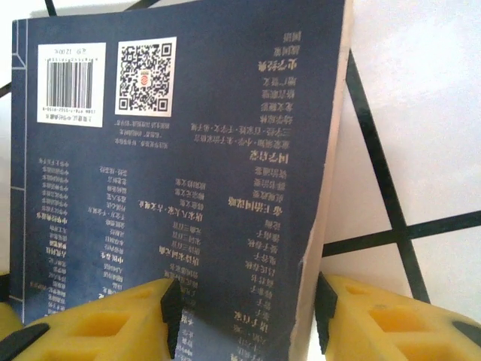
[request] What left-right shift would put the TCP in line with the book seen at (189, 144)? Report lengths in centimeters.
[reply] left 1.8 centimeters
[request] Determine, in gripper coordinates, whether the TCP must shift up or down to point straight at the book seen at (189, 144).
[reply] up
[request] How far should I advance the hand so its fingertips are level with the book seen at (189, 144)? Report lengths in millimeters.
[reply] approx. 21 millimeters
